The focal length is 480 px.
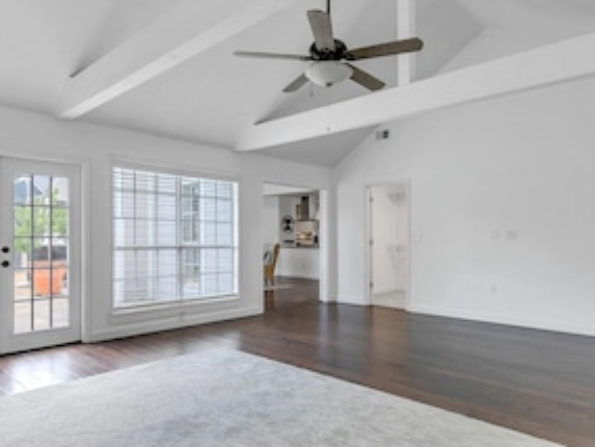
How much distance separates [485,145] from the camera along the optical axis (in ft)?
21.3

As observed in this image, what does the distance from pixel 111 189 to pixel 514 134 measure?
5.02 m

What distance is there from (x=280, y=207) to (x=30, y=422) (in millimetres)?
9711

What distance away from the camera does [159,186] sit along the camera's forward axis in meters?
6.28

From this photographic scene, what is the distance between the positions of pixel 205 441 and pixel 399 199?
793cm

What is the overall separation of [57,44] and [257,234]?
3778 millimetres

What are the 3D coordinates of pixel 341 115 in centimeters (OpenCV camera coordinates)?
(50, -119, 555)

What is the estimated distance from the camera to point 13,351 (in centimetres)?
482

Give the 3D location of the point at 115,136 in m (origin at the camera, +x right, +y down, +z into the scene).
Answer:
(-2.08, -0.97, 5.68)

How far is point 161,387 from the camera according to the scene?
144 inches

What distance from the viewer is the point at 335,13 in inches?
205

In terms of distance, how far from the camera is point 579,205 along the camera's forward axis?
5651mm

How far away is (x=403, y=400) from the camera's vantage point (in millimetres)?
3316

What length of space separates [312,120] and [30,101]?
2.98 metres

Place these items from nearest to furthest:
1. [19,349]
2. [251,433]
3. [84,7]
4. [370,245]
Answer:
[251,433] < [84,7] < [19,349] < [370,245]

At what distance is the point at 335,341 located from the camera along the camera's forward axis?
525 cm

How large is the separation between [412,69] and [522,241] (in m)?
2.70

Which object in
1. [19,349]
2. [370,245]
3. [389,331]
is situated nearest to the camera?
[19,349]

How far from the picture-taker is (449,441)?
263cm

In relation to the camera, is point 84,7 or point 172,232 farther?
point 172,232

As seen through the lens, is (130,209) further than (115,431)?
Yes

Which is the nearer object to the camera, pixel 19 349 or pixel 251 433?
pixel 251 433

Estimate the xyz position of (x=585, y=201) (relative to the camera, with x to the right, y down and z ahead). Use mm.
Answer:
(3373, -237, 5606)
